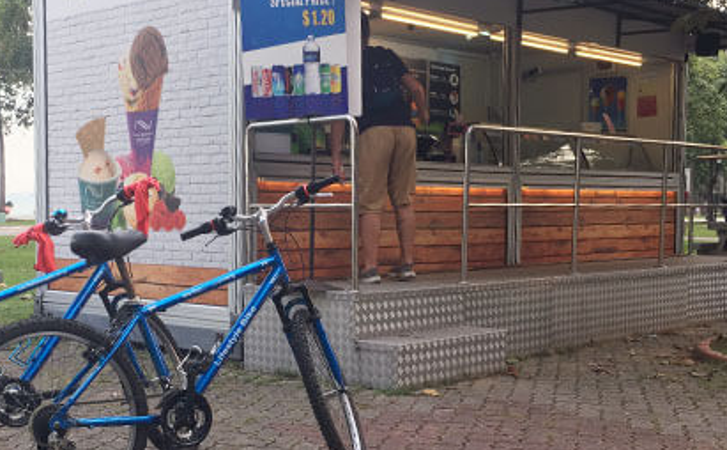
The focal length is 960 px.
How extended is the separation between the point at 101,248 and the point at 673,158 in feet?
31.3

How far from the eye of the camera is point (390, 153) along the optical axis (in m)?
7.05

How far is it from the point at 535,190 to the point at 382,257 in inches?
100

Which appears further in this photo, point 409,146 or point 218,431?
point 409,146

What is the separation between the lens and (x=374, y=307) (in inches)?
245

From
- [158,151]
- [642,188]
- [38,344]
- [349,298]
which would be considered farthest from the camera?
[642,188]

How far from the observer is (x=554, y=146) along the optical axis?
1034cm

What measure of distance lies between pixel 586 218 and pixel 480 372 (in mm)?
4233

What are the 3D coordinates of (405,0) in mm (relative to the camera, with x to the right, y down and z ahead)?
(377, -2007, 8666)

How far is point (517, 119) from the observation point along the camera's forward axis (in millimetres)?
10321

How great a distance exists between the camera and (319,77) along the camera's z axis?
661cm

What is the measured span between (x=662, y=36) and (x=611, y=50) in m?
0.93

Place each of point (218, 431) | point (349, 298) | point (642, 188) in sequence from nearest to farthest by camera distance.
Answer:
1. point (218, 431)
2. point (349, 298)
3. point (642, 188)

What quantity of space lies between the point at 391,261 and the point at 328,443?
430 cm

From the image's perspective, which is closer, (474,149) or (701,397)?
(701,397)

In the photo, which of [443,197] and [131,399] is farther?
[443,197]

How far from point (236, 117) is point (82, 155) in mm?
1933

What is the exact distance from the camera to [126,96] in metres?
7.78

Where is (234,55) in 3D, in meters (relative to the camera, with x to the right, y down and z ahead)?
(-0.94, -1.23, 6.95)

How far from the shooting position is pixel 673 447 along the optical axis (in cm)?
489

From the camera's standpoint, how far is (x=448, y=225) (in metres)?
8.77

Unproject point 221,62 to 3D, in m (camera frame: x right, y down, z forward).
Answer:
(-1.05, -1.20, 7.09)

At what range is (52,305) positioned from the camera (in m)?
7.98
